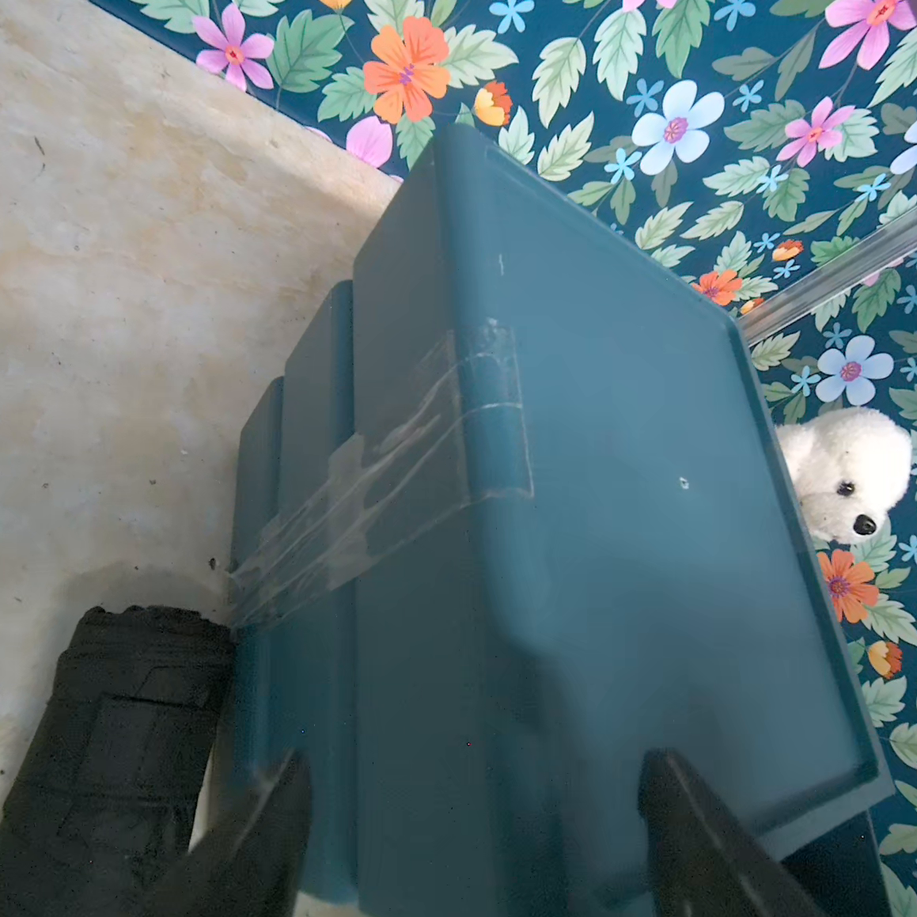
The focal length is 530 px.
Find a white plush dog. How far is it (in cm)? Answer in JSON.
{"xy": [851, 449], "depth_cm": 50.8}
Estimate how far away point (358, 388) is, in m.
0.188
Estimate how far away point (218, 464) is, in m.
0.310
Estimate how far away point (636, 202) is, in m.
0.607
